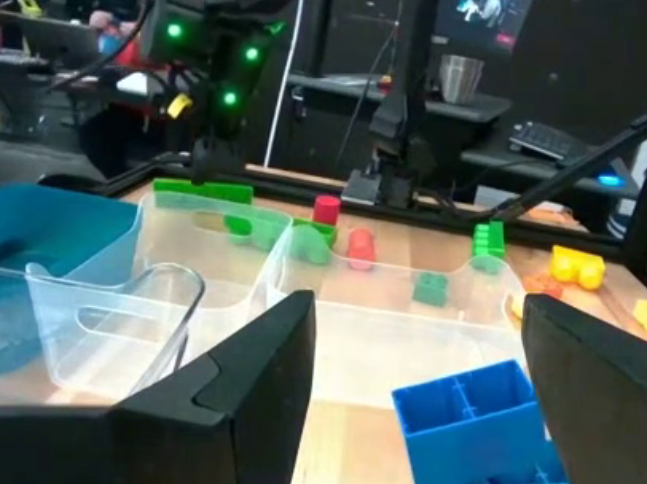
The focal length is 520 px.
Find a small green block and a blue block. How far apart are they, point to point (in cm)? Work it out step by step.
Small green block: pixel (432, 282), depth ≈ 52.3 cm
Blue block: pixel (472, 424), depth ≈ 23.9 cm
Difference in the image plane ≈ 4.2 cm
Depth difference = 52.3 - 23.9 = 28.4 cm
Straight-line distance = sqrt(difference in the image plane^2 + depth difference^2) = sqrt(4.2^2 + 28.4^2) = 28.7 cm
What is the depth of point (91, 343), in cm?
32.6
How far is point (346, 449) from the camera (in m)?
0.327
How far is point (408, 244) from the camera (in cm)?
68.0
